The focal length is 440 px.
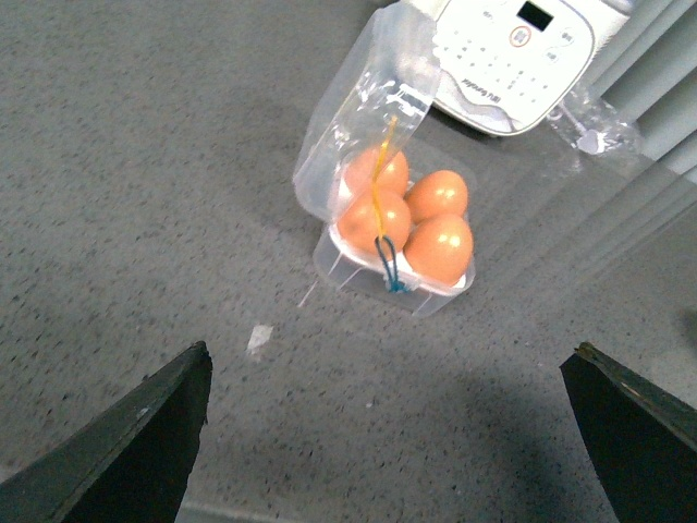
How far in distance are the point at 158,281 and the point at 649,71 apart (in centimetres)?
80.6

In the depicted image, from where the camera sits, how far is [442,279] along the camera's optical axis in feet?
0.86

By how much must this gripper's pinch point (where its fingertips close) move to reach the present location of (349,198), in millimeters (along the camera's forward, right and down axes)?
(128, -8, -58)

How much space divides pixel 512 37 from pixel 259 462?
0.42 metres

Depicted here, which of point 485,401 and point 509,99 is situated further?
point 509,99

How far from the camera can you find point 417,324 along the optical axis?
0.940 feet

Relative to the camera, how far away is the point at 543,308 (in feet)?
1.18

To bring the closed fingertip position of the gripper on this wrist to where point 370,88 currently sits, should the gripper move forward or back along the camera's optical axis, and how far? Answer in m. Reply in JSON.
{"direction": "forward", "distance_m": 0.082}

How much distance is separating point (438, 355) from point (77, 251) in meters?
0.21

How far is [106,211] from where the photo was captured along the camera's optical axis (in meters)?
0.24

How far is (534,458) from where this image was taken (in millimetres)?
262

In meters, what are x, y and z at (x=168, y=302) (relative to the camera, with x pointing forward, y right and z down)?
(0.221, -0.091, 0.017)

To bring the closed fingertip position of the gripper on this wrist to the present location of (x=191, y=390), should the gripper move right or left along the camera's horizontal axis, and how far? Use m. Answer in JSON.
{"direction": "left", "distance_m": 0.041}

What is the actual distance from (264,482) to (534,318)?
247 mm

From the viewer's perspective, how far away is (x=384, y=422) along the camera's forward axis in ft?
0.77

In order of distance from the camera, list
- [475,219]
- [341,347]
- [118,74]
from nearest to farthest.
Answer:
[341,347] → [118,74] → [475,219]

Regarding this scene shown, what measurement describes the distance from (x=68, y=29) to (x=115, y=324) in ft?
0.80

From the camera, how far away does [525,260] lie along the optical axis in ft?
1.28

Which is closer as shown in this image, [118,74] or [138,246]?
[138,246]

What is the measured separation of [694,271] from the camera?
54.5 centimetres

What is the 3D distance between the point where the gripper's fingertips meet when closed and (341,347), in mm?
151

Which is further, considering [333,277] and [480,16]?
[480,16]

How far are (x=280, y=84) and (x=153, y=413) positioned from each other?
1.211 ft

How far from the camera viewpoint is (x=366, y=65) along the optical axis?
0.18 m

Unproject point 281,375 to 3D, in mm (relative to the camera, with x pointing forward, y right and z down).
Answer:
(224, -34, 55)

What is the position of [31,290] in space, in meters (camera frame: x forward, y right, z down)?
(0.197, -0.145, 0.010)

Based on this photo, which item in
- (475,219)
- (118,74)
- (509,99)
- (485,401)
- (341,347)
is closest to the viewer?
(341,347)
